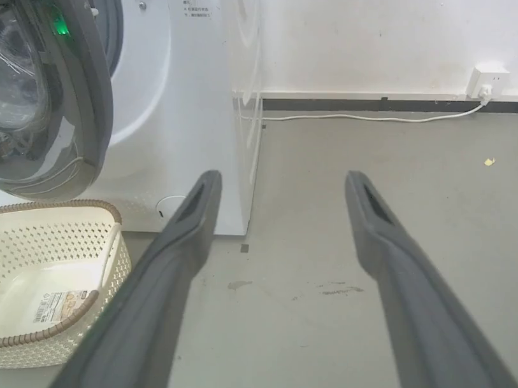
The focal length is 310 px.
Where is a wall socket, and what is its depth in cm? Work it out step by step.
Location: (489, 74)
Endpoints: (470, 80), (509, 81)
Size in pixels = √((509 - 470)² + (81 - 80)²) = 39 px
True size ≈ 11.3 cm
Distance = focal length · true size / size in pixels = 310 · 11.3 / 39 = 89.8 cm
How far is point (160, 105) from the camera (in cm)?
44.2
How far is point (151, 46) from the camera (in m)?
0.406
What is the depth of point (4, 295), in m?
0.562
